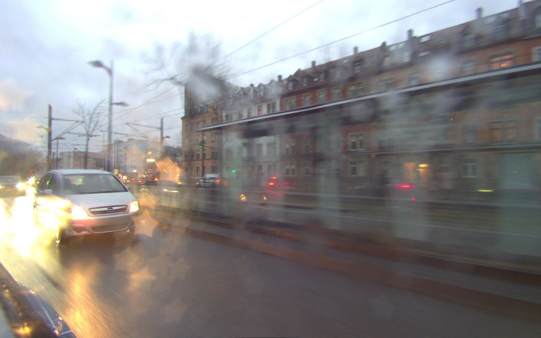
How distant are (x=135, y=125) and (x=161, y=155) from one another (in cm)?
440

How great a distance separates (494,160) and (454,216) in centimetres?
88

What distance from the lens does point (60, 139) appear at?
23413 mm

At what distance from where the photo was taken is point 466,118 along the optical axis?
3874mm

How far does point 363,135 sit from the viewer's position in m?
38.2

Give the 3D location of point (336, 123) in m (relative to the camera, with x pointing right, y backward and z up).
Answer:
(1.68, -6.75, 1.04)

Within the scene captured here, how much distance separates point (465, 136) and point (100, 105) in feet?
64.9

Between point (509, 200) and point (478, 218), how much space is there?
0.42 meters

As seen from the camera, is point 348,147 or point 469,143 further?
point 348,147

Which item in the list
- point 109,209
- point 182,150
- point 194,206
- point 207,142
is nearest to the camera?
point 109,209

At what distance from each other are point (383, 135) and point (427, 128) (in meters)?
5.18

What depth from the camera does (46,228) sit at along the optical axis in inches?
297

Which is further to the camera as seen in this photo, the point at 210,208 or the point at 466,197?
the point at 210,208

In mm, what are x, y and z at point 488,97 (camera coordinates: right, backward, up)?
(3538, -4483, 1089)

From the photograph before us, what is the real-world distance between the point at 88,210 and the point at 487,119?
7912 mm

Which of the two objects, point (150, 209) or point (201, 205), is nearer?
point (201, 205)

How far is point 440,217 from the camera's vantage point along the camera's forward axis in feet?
13.4

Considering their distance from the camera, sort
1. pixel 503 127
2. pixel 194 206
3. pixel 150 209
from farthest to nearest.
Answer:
pixel 150 209 > pixel 194 206 > pixel 503 127

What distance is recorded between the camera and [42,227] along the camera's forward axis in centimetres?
787

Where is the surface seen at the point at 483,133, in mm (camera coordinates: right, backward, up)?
(2930, -3798, 455)

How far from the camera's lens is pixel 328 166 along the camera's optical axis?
1626 inches

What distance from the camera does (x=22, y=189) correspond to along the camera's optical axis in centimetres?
2138

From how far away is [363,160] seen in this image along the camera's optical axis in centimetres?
3794
